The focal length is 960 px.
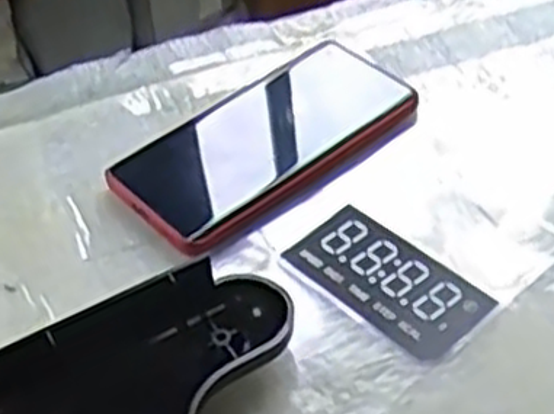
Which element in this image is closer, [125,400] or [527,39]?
[125,400]

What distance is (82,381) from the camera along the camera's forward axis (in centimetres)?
38.9

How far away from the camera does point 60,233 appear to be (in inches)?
19.26

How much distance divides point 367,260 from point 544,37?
220mm

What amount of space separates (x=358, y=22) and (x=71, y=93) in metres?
0.19

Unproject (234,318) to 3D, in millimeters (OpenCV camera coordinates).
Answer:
(-18, 48, 417)

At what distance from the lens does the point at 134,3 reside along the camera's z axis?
73.22 inches

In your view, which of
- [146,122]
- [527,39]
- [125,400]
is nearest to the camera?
[125,400]

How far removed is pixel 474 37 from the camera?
594 mm

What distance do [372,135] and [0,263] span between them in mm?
204

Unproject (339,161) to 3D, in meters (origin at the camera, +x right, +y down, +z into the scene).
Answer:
(0.033, -0.024, 0.503)

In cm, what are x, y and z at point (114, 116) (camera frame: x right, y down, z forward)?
(-9.3, -5.2, 54.2)

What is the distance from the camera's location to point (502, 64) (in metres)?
0.58

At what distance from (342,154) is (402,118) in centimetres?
4.6

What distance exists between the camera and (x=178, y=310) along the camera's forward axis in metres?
0.41

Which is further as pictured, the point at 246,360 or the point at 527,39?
the point at 527,39

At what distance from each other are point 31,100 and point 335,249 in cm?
21.7

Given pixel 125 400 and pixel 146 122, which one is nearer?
pixel 125 400

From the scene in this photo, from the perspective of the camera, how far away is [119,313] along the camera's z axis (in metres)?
0.40

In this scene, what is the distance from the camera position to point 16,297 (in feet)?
1.50

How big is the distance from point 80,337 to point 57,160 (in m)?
0.16

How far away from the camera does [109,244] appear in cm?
47.4

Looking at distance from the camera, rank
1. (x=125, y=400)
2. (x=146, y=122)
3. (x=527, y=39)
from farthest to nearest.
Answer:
(x=527, y=39), (x=146, y=122), (x=125, y=400)
